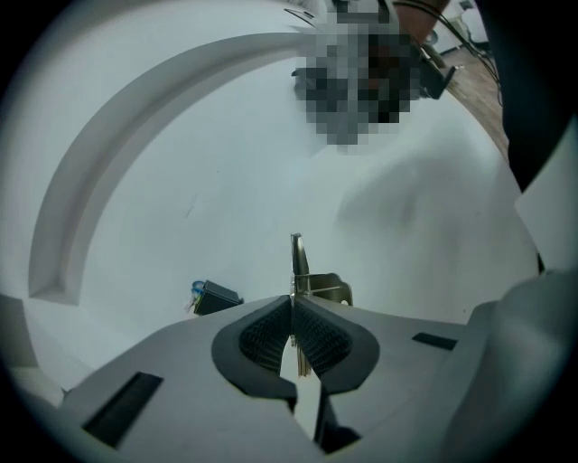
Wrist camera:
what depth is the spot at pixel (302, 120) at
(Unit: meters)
I'd say 0.683 meters.
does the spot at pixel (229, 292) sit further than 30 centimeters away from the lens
yes
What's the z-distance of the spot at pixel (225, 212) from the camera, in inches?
18.6 inches, roughly.
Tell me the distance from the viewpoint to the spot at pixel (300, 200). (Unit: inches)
Approximately 18.5 inches.
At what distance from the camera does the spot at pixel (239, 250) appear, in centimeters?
Somewhere near 49.3 centimeters.
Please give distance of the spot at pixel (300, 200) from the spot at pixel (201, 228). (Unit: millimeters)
Best guess: 360 millimeters.
